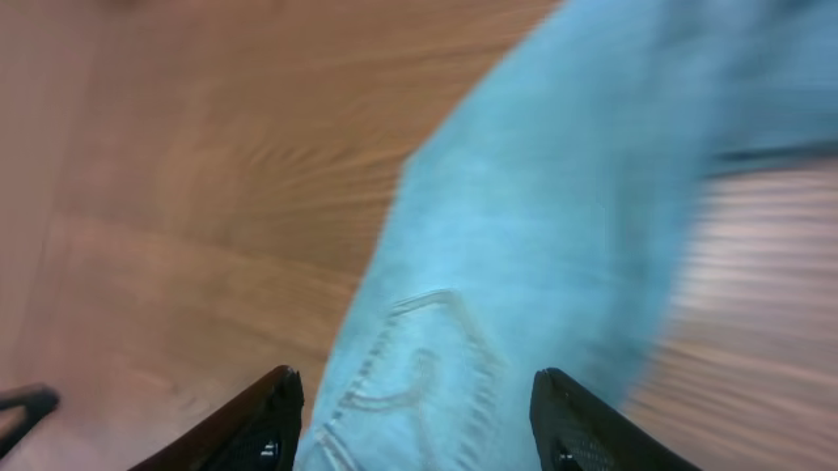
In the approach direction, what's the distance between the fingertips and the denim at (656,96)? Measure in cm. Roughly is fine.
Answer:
18
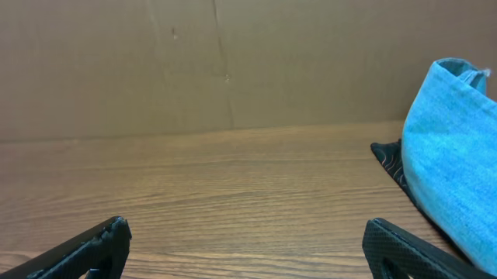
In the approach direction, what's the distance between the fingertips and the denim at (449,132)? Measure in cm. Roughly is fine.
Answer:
24
